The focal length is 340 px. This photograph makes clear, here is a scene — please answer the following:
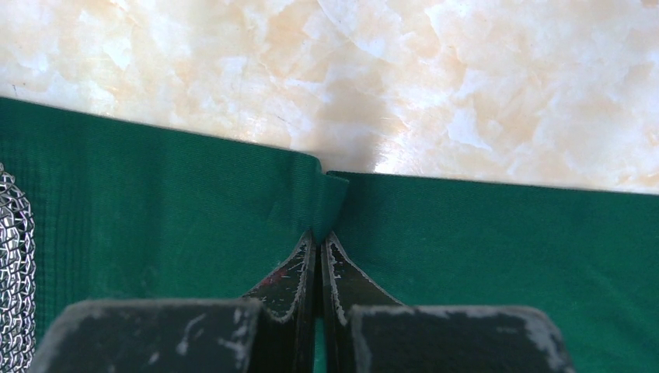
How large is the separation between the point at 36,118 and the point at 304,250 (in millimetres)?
126

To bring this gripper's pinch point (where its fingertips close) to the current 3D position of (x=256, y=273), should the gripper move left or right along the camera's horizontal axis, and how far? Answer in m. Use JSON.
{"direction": "left", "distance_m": 0.029}

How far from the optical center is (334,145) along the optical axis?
14.0cm

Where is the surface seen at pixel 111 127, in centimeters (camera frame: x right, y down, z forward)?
(-9.1, -2.5, 13.8)

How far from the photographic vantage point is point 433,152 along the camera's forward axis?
0.141 m

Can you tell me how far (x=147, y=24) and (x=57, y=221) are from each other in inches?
3.78

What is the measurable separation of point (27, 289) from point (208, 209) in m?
0.095

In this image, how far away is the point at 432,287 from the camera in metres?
0.153

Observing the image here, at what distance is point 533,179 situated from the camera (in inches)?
5.66

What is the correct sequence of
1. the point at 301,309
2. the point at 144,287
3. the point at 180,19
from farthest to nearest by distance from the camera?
1. the point at 144,287
2. the point at 180,19
3. the point at 301,309

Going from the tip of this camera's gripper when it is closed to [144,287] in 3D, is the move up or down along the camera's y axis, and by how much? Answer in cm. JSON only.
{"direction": "down", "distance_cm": 2.6}

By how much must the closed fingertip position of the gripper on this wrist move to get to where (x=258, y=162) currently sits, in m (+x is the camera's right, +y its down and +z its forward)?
(-0.026, -0.031, -0.008)

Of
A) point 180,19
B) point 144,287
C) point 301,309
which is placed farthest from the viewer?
point 144,287

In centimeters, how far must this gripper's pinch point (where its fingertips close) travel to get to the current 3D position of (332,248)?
3.5

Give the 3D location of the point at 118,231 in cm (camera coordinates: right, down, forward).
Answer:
(-9.4, 1.9, 14.8)

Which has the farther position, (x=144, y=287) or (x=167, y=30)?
(x=144, y=287)

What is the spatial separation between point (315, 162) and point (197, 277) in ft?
0.251

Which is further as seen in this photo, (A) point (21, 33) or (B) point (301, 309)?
(A) point (21, 33)

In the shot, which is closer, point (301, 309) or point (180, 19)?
point (301, 309)

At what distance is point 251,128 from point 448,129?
0.081m

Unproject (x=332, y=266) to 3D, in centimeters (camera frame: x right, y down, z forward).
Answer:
(0.1, 2.3, 9.7)

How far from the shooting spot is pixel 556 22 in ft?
0.419

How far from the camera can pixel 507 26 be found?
12.8cm

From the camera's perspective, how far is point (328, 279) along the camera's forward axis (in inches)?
3.48

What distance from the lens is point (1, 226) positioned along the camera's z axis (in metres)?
0.144

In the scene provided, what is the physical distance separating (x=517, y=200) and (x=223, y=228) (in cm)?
12.9

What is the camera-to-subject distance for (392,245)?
14.9 centimetres
